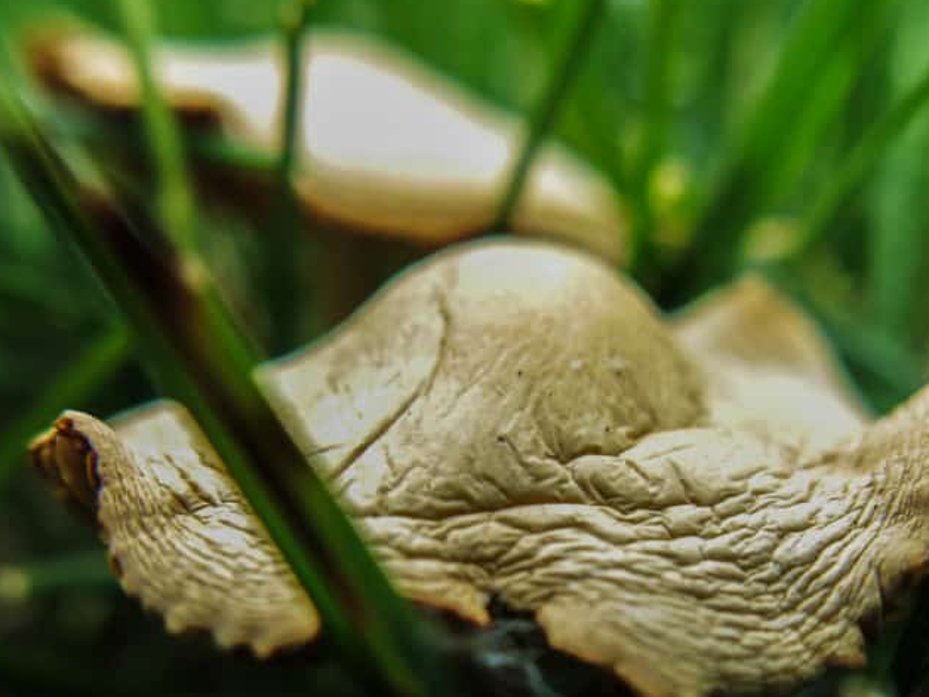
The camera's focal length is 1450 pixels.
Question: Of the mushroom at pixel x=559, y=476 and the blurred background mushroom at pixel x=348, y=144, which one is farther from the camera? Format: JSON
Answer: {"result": "blurred background mushroom"}

